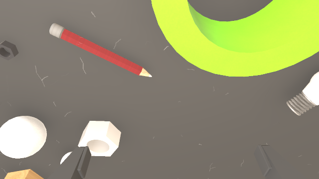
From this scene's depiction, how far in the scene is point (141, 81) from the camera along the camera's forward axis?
186 mm

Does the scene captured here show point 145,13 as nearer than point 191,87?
Yes

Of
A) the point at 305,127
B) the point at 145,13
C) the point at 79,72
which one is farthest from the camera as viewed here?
the point at 305,127

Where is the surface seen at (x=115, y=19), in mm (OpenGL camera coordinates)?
(-33, 53, -149)

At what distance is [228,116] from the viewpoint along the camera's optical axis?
0.709ft

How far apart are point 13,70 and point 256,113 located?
24.3cm

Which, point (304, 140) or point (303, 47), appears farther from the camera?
point (304, 140)

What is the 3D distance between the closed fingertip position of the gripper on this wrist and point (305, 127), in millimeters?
198

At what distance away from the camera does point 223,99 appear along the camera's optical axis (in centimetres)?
20.0

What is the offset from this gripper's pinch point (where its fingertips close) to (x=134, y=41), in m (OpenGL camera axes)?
(-0.028, 0.074, -0.045)

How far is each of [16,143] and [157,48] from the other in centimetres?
15.8

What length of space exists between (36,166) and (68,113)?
0.134 metres

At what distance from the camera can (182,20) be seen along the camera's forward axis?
0.330 ft

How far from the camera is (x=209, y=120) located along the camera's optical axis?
8.70 inches

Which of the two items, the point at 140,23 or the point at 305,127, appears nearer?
the point at 140,23

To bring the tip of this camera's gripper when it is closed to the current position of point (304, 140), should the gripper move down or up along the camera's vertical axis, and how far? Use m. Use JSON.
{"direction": "down", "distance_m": 0.029}

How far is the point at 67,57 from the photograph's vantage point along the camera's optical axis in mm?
170

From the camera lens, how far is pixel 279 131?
0.765 feet

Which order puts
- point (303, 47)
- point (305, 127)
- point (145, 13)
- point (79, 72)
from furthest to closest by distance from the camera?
point (305, 127), point (79, 72), point (145, 13), point (303, 47)

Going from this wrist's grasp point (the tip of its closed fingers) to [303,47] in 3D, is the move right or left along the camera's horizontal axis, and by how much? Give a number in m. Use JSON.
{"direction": "right", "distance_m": 0.073}

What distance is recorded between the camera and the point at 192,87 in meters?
0.191

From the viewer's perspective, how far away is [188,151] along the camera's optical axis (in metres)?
0.259

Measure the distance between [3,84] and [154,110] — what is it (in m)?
0.148

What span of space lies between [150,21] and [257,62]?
0.081 metres

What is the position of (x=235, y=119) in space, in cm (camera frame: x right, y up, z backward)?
(8.5, -3.4, -22.0)

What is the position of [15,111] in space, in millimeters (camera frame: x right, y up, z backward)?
(-155, -23, -211)

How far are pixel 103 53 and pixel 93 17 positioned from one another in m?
0.028
